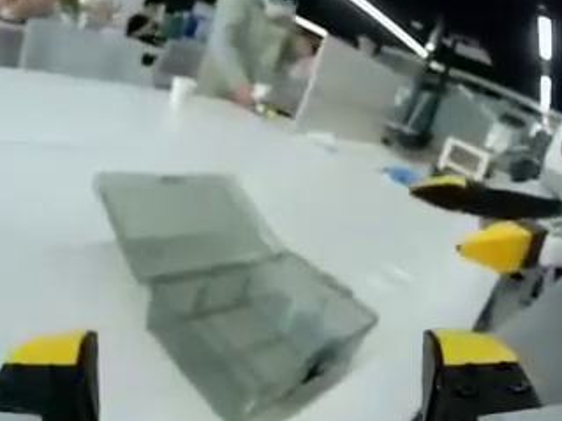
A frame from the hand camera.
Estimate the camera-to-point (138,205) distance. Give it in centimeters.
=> Somewhere near 32.0 cm.
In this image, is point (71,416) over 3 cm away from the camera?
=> Yep
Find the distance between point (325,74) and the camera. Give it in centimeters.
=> About 127.2 cm from the camera.
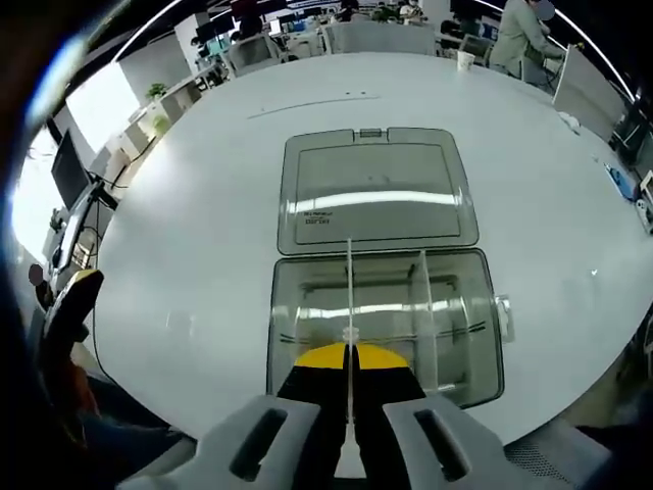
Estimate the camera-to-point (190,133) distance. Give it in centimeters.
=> Somewhere near 43.9 cm.
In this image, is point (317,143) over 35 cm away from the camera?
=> Nope
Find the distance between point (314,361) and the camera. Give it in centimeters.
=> About 8.1 cm from the camera.
